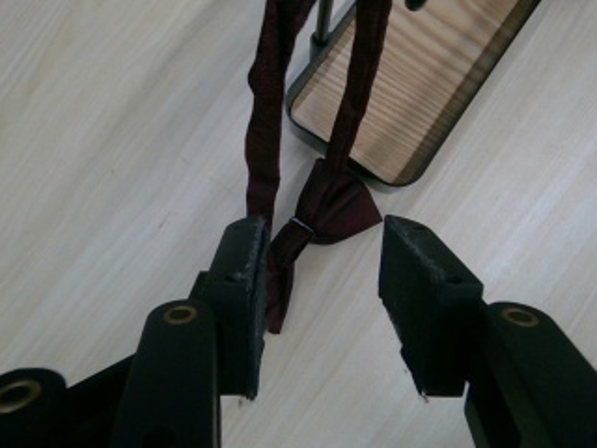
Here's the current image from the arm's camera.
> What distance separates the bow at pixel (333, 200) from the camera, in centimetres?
about 26.5 cm
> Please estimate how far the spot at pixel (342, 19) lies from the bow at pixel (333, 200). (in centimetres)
about 12.2 cm
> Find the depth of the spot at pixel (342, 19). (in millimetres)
about 272 mm
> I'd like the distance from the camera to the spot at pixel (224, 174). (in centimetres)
about 28.0 cm
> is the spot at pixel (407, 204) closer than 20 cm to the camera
no
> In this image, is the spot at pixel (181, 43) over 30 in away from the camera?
no
